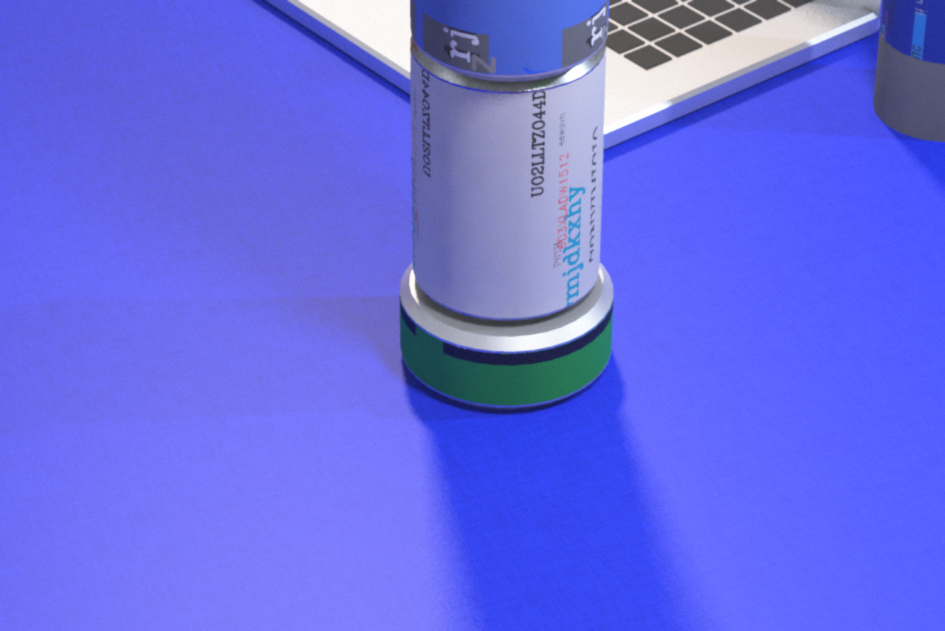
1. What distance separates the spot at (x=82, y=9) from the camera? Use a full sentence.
In camera coordinates, the spot at (x=82, y=9) has a depth of 4.6ft.
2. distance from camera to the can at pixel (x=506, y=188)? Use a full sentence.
The can at pixel (x=506, y=188) appears at a camera distance of 3.5ft.
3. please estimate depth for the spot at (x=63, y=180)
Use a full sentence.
The depth of the spot at (x=63, y=180) is 4.2ft.
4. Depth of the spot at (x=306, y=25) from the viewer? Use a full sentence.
The photo places the spot at (x=306, y=25) at a depth of 4.5ft.
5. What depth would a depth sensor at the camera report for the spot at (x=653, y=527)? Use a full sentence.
The spot at (x=653, y=527) has a depth from the camera of 3.5ft.
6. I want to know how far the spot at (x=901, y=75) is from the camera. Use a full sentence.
The spot at (x=901, y=75) sits 4.2ft from the camera.
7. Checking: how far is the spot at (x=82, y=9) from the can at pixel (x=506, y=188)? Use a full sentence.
The vector from the spot at (x=82, y=9) to the can at pixel (x=506, y=188) has a length of 1.3ft.
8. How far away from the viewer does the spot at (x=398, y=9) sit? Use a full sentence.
The estimated depth of the spot at (x=398, y=9) from the camera is 4.5ft.
